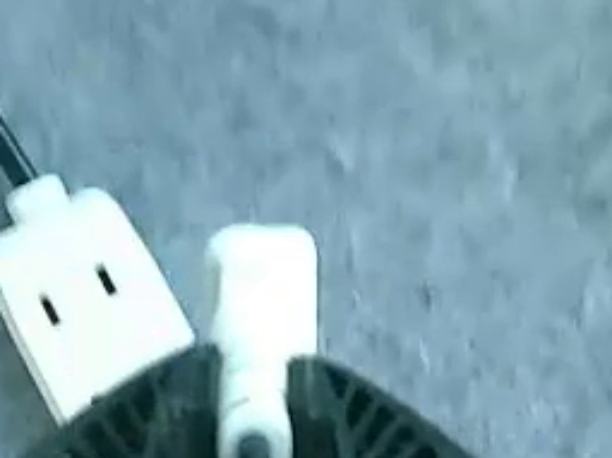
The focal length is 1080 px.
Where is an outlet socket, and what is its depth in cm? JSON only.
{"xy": [82, 310], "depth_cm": 21.1}
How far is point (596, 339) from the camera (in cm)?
22.5
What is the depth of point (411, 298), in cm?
22.6
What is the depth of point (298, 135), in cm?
23.1
